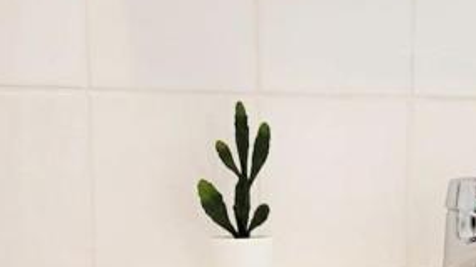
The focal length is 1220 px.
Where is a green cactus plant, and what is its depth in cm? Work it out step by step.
Position in the image: (243, 179)
Edge pixels: (231, 234), (243, 104)
Size in pixels = sqrt((243 - 231)^2 + (234 - 104)^2) = 131 px
True size: about 11.0 cm
Depth = focal length * true size / size in pixels = 1220 * 11.0 / 131 = 102.4 cm
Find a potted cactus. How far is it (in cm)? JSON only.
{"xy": [244, 219], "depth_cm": 103.2}
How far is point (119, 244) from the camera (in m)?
1.064
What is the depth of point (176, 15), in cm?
106.4
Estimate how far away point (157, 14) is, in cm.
105.9
